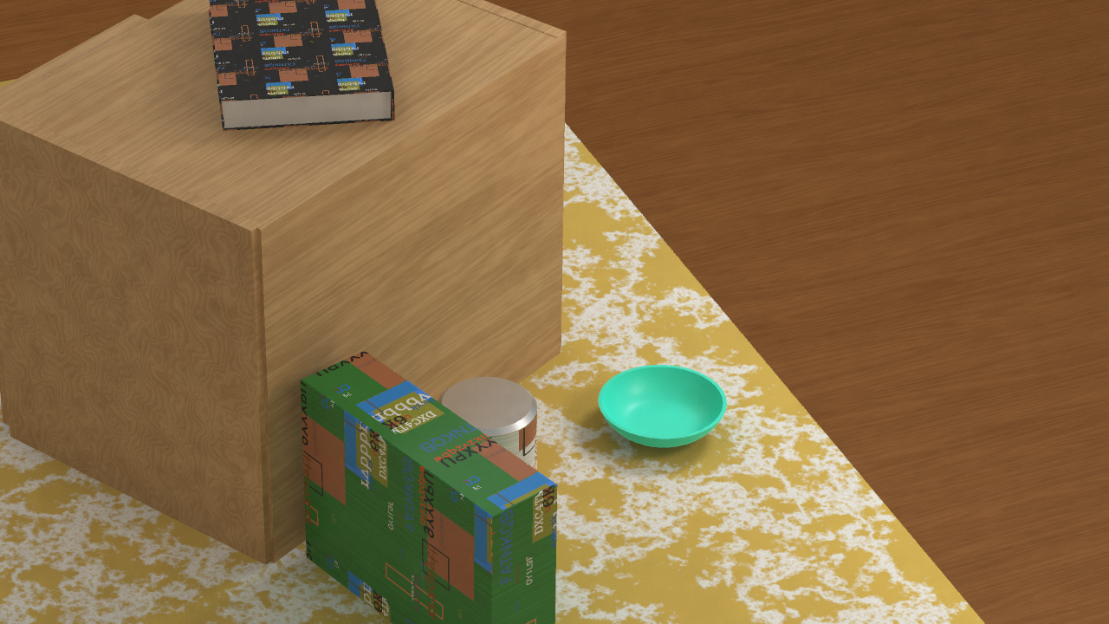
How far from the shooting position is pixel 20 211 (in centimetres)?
251.8

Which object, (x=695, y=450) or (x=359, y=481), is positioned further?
(x=695, y=450)

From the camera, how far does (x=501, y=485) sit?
2341 millimetres

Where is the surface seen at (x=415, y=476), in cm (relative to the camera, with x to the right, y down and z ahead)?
(-9.6, 11.3, 236.9)

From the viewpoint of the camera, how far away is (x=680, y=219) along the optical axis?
4.408 m

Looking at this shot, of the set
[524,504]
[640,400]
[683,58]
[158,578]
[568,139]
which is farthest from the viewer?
[683,58]

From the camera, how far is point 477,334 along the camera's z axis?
264.8 cm

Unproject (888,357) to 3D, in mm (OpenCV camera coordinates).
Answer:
(404, 55, 4152)

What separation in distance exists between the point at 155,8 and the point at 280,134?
7.982 ft

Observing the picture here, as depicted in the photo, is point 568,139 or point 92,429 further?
point 568,139

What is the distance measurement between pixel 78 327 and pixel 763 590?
0.541m

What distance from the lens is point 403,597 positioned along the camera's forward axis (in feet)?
8.017

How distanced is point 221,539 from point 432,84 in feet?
1.220

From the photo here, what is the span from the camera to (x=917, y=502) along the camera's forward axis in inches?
153.93

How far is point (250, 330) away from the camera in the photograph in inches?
95.02

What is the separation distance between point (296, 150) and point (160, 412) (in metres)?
0.227

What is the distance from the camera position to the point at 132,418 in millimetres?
2546
